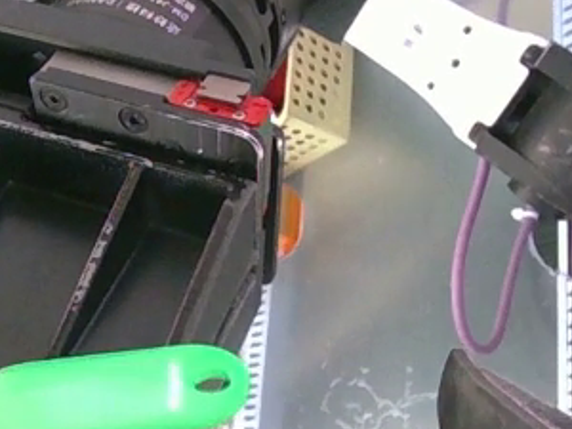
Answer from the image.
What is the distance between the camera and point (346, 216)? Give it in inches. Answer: 30.3
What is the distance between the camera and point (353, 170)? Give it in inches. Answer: 30.9
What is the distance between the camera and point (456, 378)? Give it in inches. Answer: 5.5
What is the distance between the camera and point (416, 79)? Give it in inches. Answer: 18.5
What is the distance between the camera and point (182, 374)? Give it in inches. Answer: 4.6
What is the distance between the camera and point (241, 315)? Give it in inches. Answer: 7.1
